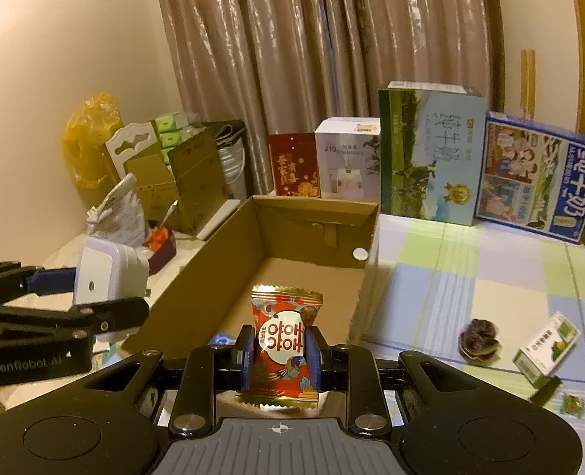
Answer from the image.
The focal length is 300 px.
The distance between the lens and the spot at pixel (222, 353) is 9.6 cm.
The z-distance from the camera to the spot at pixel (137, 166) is 115.8 cm.
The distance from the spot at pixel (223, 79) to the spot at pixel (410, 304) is 166.9 cm.
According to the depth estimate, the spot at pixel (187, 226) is 126.2 cm from the camera.
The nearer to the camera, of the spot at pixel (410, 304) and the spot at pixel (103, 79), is the spot at pixel (410, 304).
